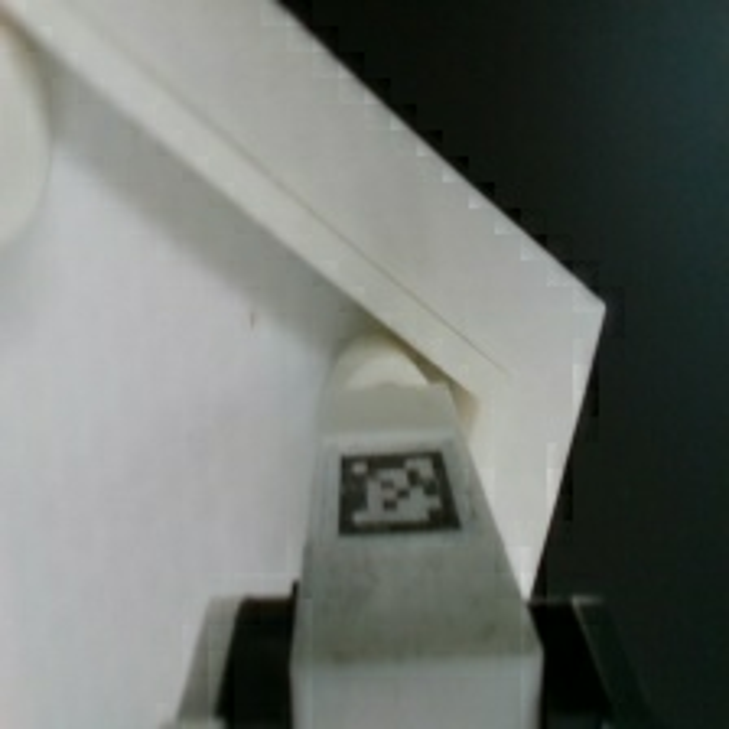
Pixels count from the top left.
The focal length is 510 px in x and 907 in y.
### which is deeper the corner socket at [470, 408] or the surface at [600, 395]
surface at [600, 395]

### Quick one: depth of the surface at [219, 222] in millimetres? No need to be exact.
147

### Camera distance of the surface at [392, 294] in millimetres? No need to be exact.
129

### For this image, determine the depth of the surface at [294, 245]. Use millimetres. No need to be exact.
125

### So how far away from us is the surface at [8, 190] in this picture in millimetres? No need to be exact.
132

